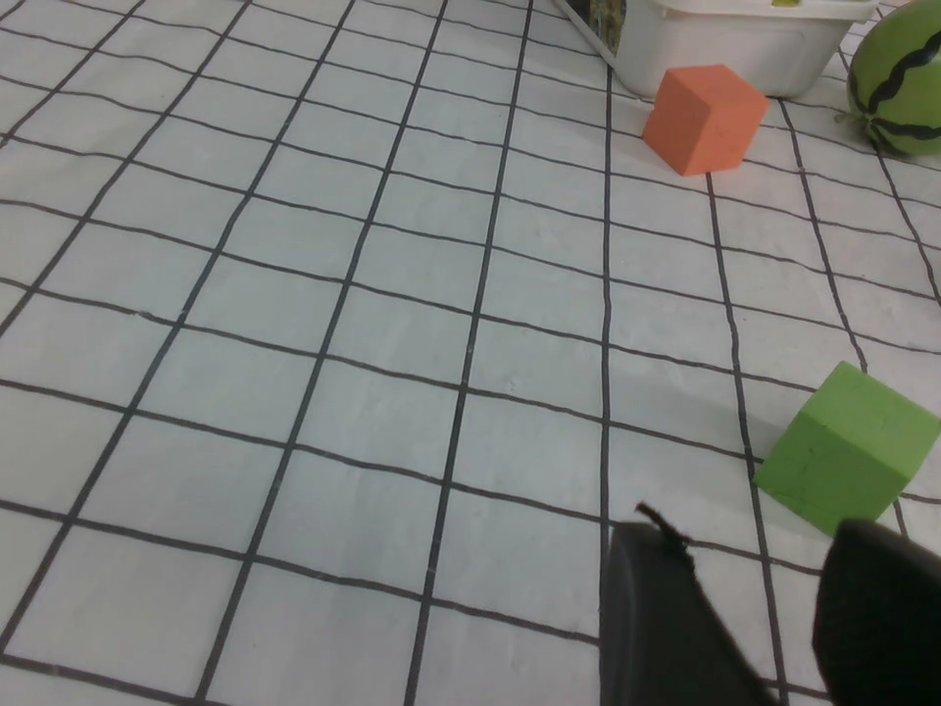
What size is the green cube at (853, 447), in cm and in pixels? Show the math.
Physical size ≈ 4.8 cm
Edge pixels: (801, 517), (895, 392)
Size in pixels = √((895 - 801)² + (517 - 392)²) = 156 px
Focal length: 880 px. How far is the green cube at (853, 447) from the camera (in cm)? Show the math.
Depth = focal length × physical size / size in pixels = 880 × 4.8 / 156 = 27.1 cm
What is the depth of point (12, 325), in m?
0.27
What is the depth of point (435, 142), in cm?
40.1
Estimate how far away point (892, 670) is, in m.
0.10
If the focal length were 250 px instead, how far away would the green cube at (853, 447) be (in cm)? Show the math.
Depth = focal length × physical size / size in pixels = 250 × 4.8 / 156 = 7.7 cm
